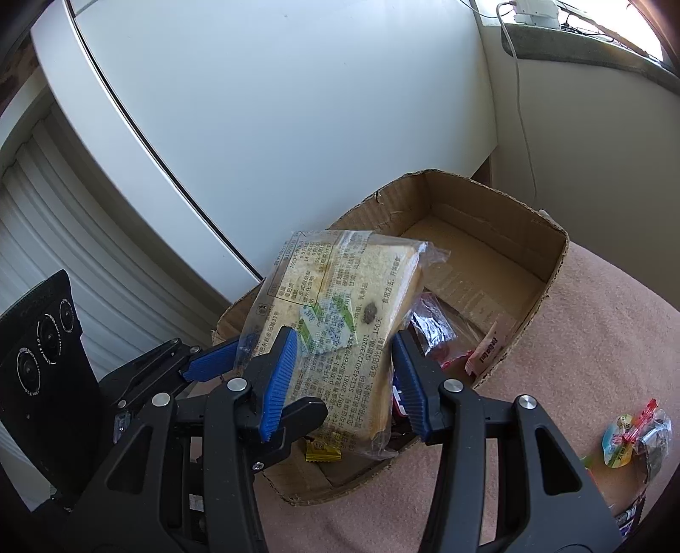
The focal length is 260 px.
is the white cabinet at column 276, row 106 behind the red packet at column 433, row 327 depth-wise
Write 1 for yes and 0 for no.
1
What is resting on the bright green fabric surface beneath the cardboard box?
The fabric surface beneath the cardboard box is pinkish rather than bright green, and some colorful wrapped items also rest on it.
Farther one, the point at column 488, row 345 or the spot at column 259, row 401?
That would be the point at column 488, row 345.
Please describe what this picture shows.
A black gripper with blue pads is positioned around a clear-wrapped package of bread-like food above an open cardboard box containing other wrapped items, which rests on a pinkish fabric surface.
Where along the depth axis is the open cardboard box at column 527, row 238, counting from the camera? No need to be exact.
The open cardboard box at column 527, row 238 sits about 18 centimeters away.
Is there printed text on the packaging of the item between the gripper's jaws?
Yes, there is.
